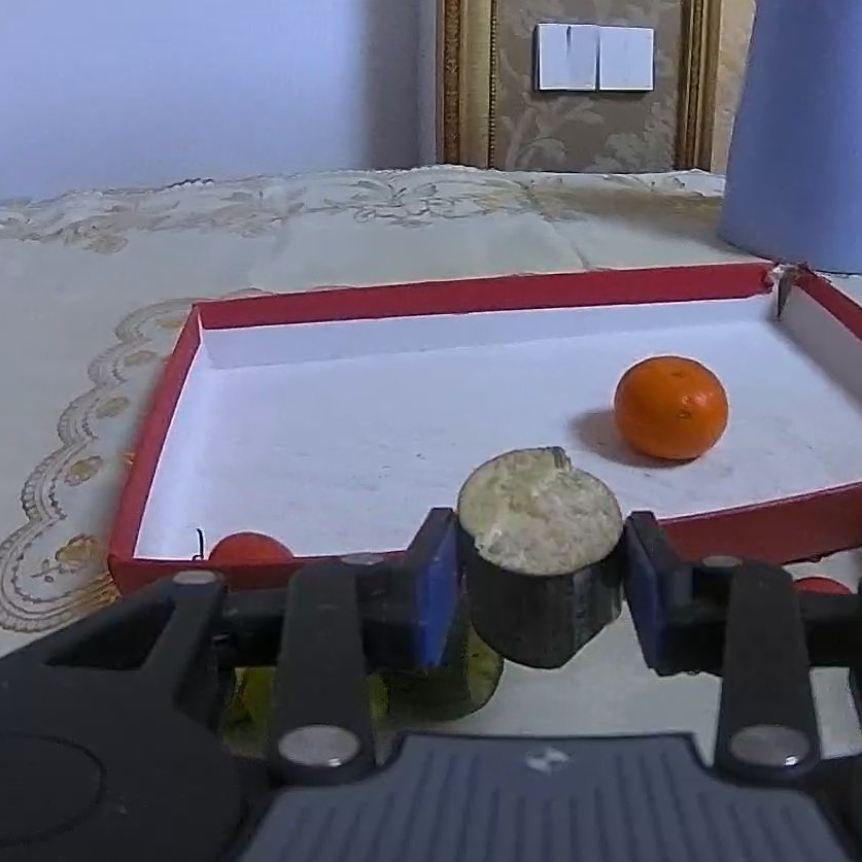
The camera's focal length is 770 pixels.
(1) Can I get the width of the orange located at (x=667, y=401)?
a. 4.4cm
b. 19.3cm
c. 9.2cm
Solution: a.
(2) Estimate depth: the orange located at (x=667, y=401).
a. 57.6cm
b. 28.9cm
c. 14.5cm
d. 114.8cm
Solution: b.
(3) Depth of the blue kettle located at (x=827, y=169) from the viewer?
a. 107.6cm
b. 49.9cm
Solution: b.
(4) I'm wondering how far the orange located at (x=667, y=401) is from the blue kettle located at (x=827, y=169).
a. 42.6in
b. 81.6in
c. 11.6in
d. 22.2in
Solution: c.
